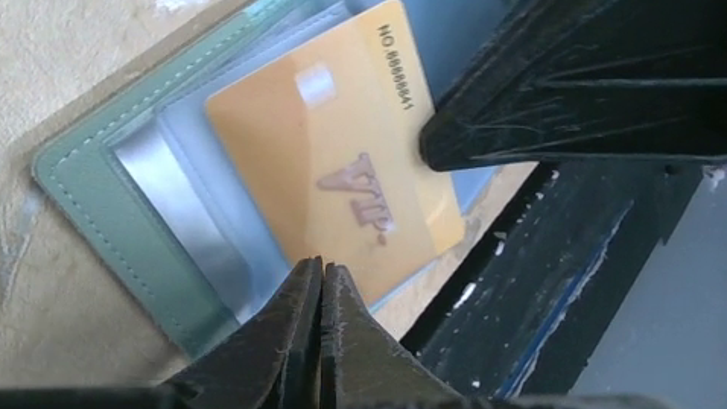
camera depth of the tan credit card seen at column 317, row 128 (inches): 5.9
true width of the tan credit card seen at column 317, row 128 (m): 0.048
